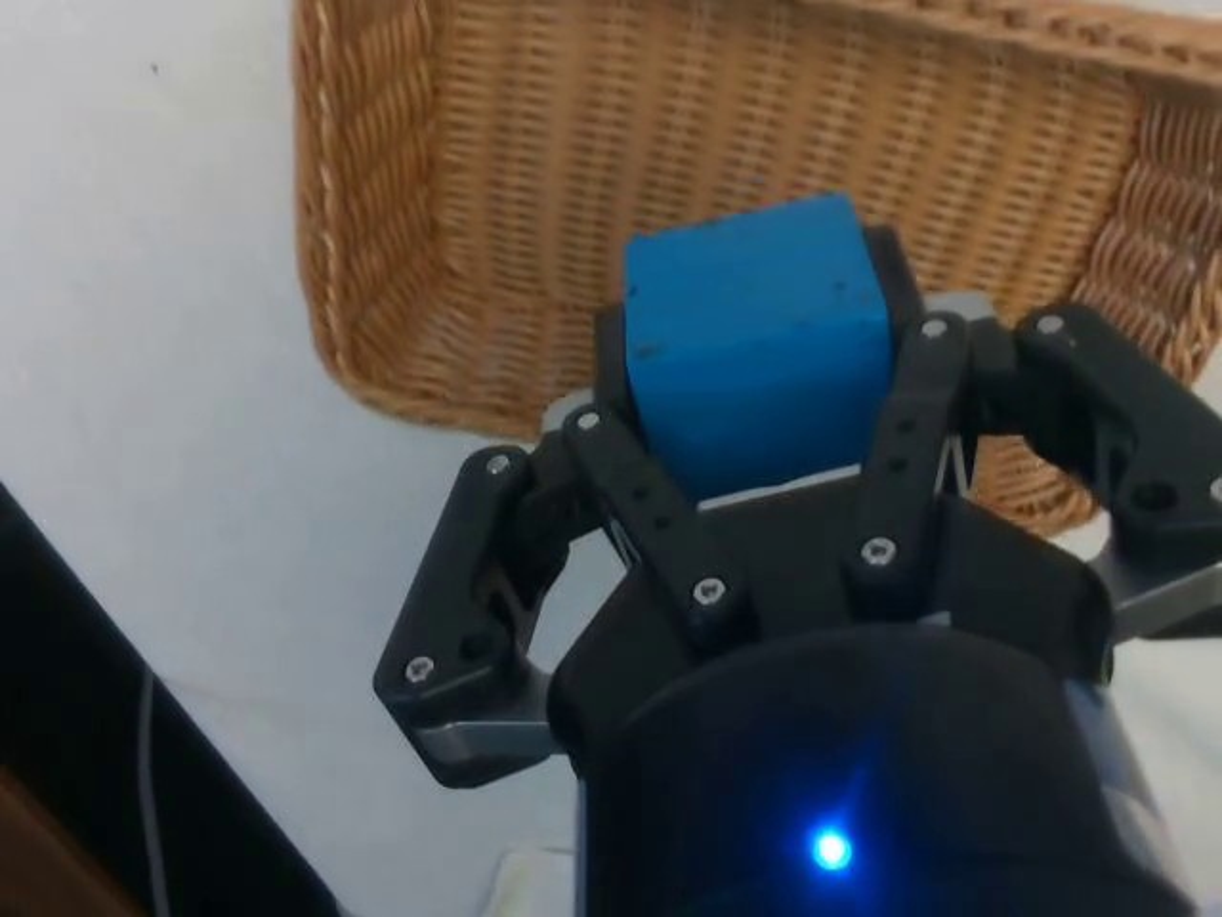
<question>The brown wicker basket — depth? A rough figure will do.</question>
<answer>417 mm</answer>
